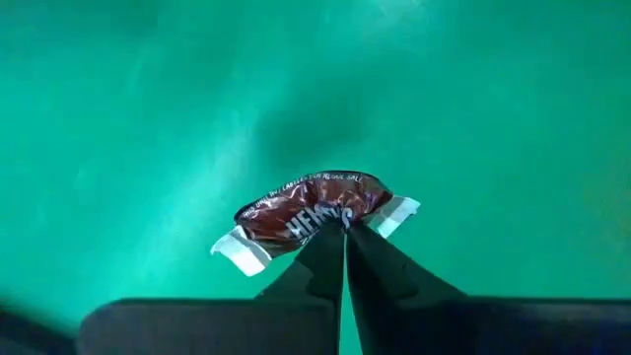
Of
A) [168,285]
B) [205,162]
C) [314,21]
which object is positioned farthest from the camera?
[168,285]

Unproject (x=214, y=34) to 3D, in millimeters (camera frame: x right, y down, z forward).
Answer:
(-35, -49, 107)

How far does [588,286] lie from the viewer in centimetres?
18.6

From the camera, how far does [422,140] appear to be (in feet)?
0.431

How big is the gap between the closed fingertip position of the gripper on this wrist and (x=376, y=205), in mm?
16

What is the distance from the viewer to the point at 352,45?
4.36 inches

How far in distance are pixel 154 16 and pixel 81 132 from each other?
0.056 m

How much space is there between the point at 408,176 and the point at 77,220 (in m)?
0.152

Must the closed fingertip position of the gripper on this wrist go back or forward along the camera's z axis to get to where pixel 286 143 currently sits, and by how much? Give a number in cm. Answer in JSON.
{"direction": "forward", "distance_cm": 2.0}

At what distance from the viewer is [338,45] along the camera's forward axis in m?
0.111

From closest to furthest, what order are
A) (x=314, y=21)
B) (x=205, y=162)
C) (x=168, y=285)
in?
1. (x=314, y=21)
2. (x=205, y=162)
3. (x=168, y=285)

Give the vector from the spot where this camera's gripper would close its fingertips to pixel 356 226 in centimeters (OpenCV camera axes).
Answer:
(0.2, -0.5, -1.1)

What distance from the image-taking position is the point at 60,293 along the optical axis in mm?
170

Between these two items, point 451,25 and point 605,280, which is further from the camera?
point 605,280

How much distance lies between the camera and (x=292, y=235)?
0.345ft

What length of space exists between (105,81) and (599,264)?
0.255 meters

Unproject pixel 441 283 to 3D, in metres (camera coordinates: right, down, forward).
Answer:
(0.025, 0.021, 0.064)

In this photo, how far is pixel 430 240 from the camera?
0.528 feet

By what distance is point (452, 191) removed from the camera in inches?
5.72

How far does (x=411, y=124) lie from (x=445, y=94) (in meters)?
0.017

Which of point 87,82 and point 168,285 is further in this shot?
point 168,285

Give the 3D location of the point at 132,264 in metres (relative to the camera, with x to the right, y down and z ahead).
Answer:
(-0.094, 0.043, 0.161)

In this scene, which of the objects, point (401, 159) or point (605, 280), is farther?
point (605, 280)

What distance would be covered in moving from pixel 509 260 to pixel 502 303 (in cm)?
16.2

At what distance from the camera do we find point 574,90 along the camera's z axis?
123 millimetres

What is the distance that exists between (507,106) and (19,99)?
183mm

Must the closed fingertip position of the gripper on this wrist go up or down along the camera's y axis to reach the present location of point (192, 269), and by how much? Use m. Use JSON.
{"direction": "down", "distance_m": 0.027}
